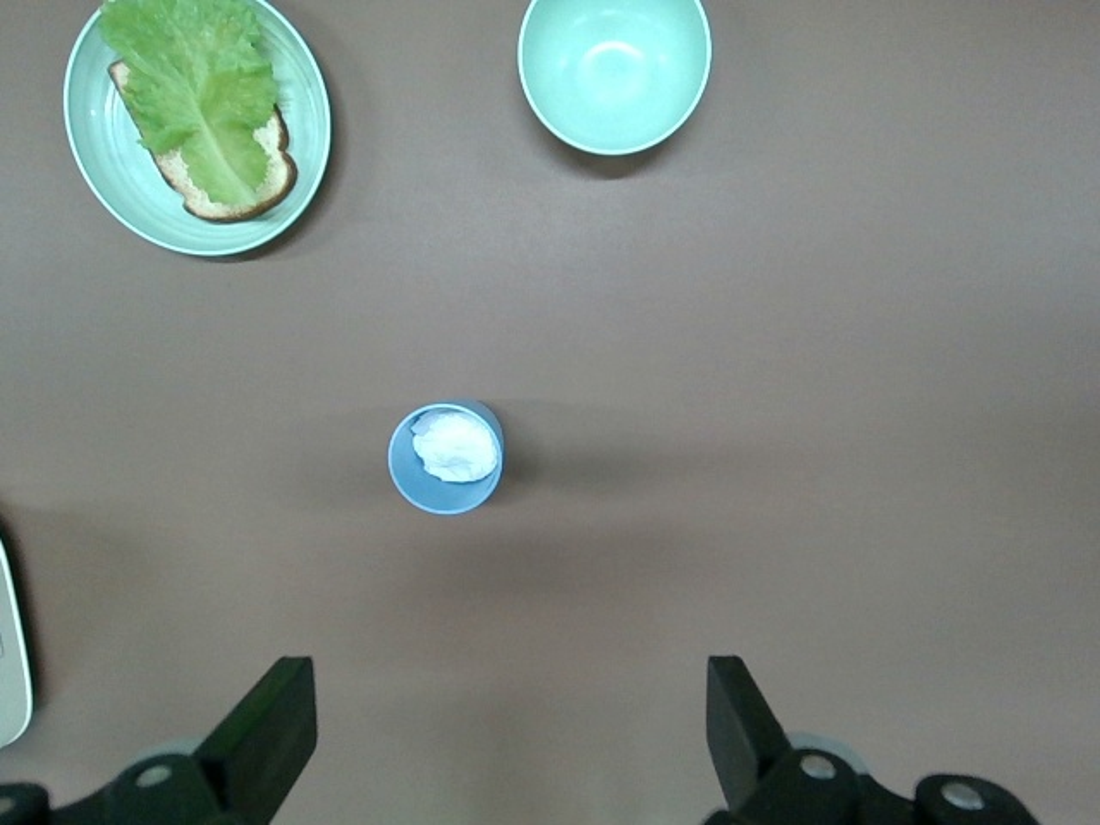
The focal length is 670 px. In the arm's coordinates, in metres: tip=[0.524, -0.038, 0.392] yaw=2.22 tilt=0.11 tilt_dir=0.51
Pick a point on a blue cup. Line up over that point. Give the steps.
Blue cup: at (440, 497)
Spot straight below the gripper: (549, 401)
Offset right in the image ≈ -0.081 m
Offset up in the image ≈ -0.057 m
Image right, in the arm's axes = (cos(yaw), sin(yaw)) = (cos(2.22), sin(2.22)) = (-0.605, 0.797)
Image up, in the arm's axes = (-sin(yaw), cos(yaw)) = (-0.797, -0.605)
Move = offset right · image right + offset up · image up = -0.081 · (-0.605, 0.797) + (-0.057) · (-0.797, -0.605) = (0.094, -0.030) m
New position = tip + move = (0.524, -0.038) + (0.094, -0.030) = (0.618, -0.068) m
Distance to move = √(0.094² + (-0.030)²) = 0.099 m
Lined up to begin with (within 0.02 m)? 0.099 ≥ 0.02, so no
